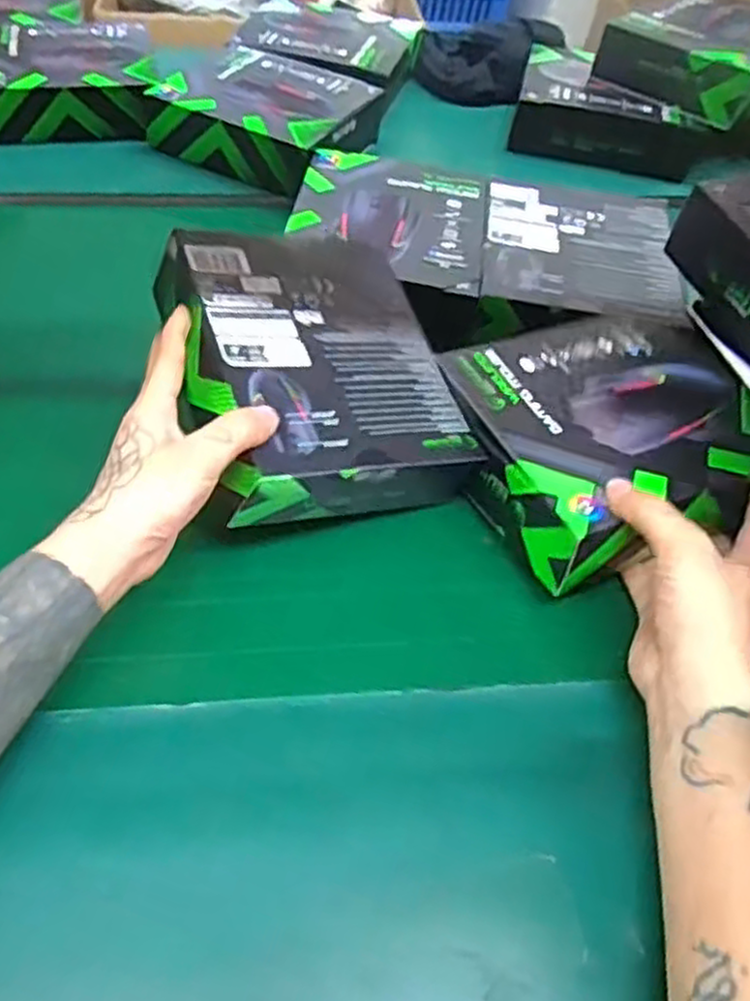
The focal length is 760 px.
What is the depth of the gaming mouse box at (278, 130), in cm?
76.2
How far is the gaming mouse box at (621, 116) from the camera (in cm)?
79.7
